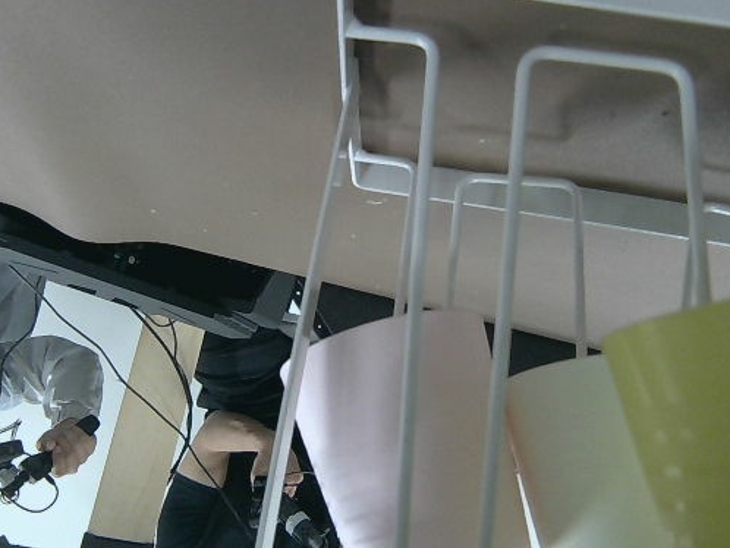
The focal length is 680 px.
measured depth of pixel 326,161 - 302 mm
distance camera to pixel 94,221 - 437 mm
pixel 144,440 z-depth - 1009 mm
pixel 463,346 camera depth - 222 mm
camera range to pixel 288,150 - 297 mm
